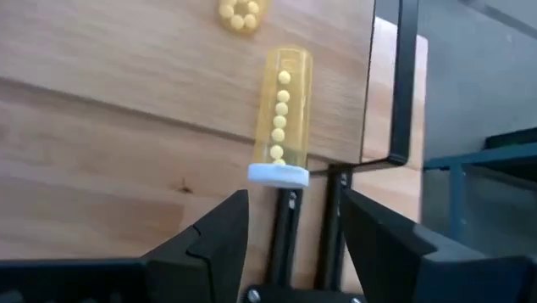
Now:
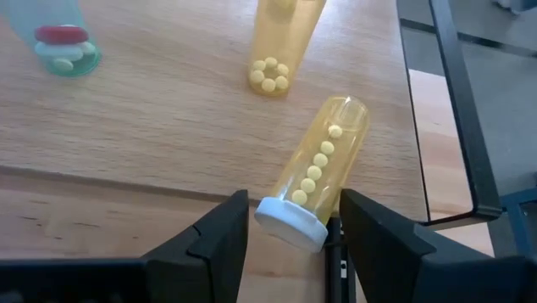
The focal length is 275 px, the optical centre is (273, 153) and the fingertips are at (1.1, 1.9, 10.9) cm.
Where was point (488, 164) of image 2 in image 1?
[408, 123]
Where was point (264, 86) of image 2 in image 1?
[233, 23]
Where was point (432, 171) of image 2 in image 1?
[373, 122]
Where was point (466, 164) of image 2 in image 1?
[393, 121]
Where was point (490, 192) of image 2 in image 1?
[403, 144]
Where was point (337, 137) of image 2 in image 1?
[286, 83]
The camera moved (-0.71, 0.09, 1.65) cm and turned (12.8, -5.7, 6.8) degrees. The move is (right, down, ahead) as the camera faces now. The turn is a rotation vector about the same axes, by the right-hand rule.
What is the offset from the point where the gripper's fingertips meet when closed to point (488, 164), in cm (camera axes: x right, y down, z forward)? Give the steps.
Same point in image 1: (408, 123)
Lens distortion: small
Without the rotation = (408, 123) rotated by (-12.8, 5.7, -6.8) degrees = (442, 166)
Parallax in x = 442 - 488 = -46 px
Pixels from centre = 442 - 273 = 169 px
Depth = (focal length * move right - pixels from centre * move ahead) / parallax = (275 * (-0.71) - 169 * 1.65) / (-46) = (-195.25 - 278.85) / (-46) = -474.1 / (-46) = 10.3 cm
Right of the camera = (x - centre x) * depth / focal length = (488 - 273) * 10.3 / 275 = 8.1 cm
Down from the camera = (y - centre y) * depth / focal length = (164 - 153) * 10.3 / 275 = 0.4 cm
From the fingertips = (right, down, depth) - fingertips = (8.1, 0.4, 10.3) - (1.1, 1.9, 10.9) = (7.0, -1.5, -0.6) cm
If I closed now, would that point be between the fingertips? no
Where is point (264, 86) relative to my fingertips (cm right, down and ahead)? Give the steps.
Same point in image 1: (233, 23)
Lens distortion: small
Without the rotation = (233, 23) rotated by (-12.8, 5.7, -6.8) degrees = (252, 96)
Parallax in x = 252 - 264 = -12 px
Pixels from centre = 252 - 273 = -21 px
Depth = (focal length * move right - pixels from centre * move ahead) / parallax = (275 * (-0.71) - (-21) * 1.65) / (-12) = (-195.25 - (-34.65)) / (-12) = -160.6 / (-12) = 13.4 cm
Right of the camera = (x - centre x) * depth / focal length = (264 - 273) * 13.4 / 275 = -0.4 cm
Down from the camera = (y - centre y) * depth / focal length = (86 - 153) * 13.4 / 275 = -3.3 cm
From the fingertips = (right, down, depth) - fingertips = (-0.4, -3.3, 13.4) - (1.1, 1.9, 10.9) = (-1.5, -5.2, 2.5) cm
If I closed now, would that point be between the fingertips? no
